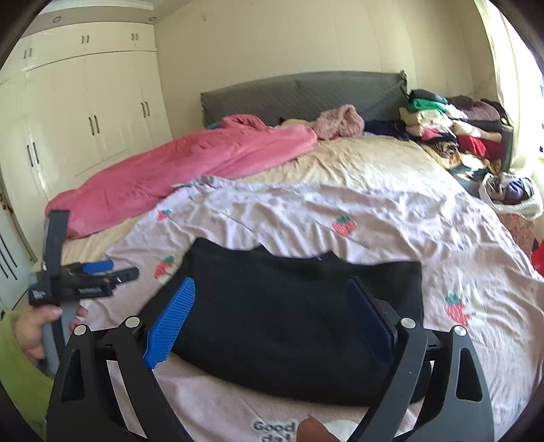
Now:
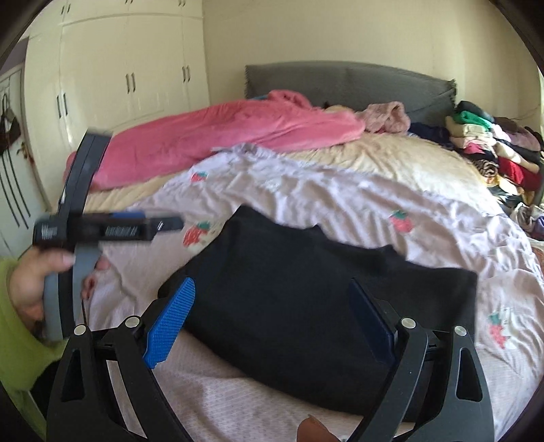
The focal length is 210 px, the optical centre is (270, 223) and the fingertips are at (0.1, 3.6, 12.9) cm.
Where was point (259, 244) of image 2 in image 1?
[212, 269]
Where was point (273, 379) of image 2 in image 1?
[229, 375]
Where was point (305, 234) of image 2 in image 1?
[252, 254]
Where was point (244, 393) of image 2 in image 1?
[207, 388]
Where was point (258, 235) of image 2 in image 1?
[212, 262]
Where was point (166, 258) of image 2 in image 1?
[141, 291]
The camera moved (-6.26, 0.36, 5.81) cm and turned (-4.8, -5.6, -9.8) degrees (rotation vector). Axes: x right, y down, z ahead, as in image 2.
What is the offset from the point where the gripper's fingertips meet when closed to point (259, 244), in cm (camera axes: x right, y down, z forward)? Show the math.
In image 1: (212, 269)
Lens distortion: too large to triangulate
Depth by eye: about 30.4 cm
Right of the camera = (x - centre x) * depth / focal length = (259 - 270) * 30.4 / 210 = -1.6 cm
Down from the camera = (y - centre y) * depth / focal length = (244 - 223) * 30.4 / 210 = 3.0 cm
From the fingertips = (right, down, depth) - fingertips = (-1.6, 3.0, 30.4) - (0.1, 3.6, 12.9) = (-1.7, -0.6, 17.5) cm
If I closed now, would that point be between the fingertips? no
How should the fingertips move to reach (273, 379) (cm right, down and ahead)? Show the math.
In image 1: (229, 375)
Lens distortion: too large to triangulate
Depth by eye: about 16.2 cm
Right of the camera: about 0.3 cm
Down from the camera: about 15.3 cm
From the fingertips = (right, down, depth) - fingertips = (0.3, 15.3, 16.2) - (0.1, 3.6, 12.9) = (0.2, 11.7, 3.3) cm
If I closed now, would that point be between the fingertips? no
